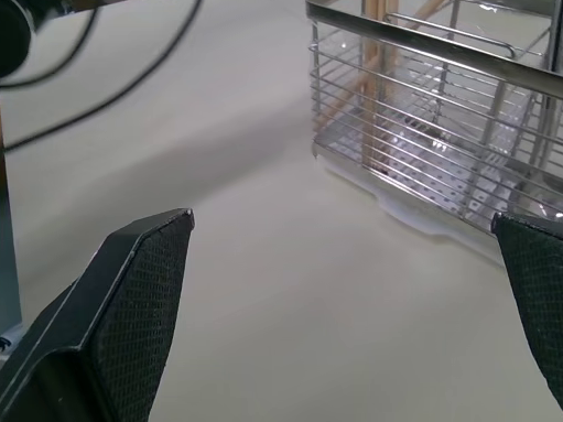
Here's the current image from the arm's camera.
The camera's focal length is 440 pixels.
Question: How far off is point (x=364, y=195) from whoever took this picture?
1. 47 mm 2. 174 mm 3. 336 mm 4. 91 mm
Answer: 3

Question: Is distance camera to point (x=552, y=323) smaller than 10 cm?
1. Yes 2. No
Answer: 1

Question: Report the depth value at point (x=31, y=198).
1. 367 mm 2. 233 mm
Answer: 1

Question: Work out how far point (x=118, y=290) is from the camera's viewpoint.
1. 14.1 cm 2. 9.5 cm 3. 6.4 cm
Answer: 3

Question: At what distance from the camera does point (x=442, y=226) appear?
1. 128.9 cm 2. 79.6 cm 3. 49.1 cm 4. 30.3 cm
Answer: 4

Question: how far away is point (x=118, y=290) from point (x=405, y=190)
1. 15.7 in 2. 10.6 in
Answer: 2

